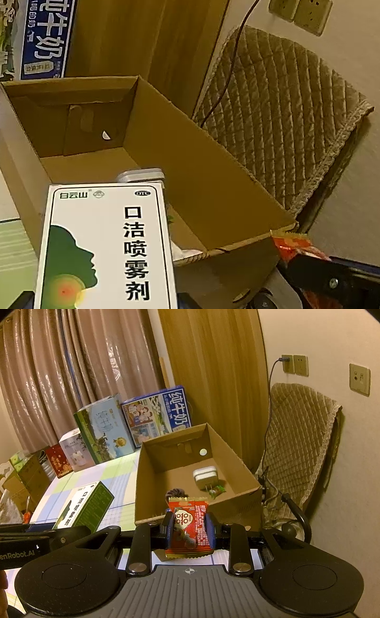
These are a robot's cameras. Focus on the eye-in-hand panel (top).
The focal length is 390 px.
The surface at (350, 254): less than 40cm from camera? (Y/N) N
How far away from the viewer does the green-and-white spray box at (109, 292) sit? 13.8cm
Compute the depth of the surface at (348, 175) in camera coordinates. 83.8cm
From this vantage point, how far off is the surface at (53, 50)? 71.8cm
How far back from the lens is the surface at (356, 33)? 77.8cm
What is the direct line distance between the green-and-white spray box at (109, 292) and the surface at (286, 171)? 76.7cm
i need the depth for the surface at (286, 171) 86.4cm
